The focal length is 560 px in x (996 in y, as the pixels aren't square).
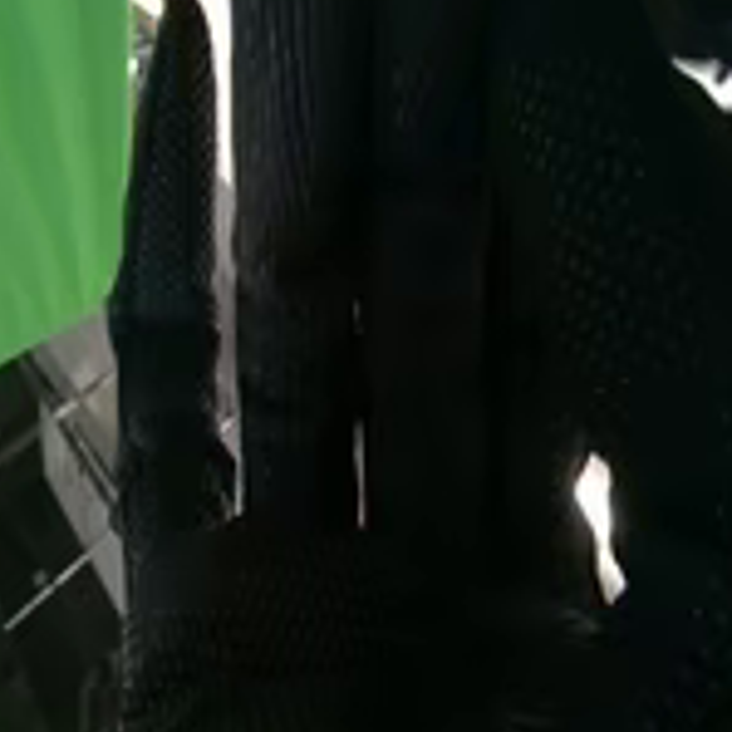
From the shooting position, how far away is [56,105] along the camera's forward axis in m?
1.132

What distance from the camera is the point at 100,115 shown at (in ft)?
3.927

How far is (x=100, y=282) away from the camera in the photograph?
1.358 m

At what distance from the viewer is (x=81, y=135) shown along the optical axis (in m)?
1.186
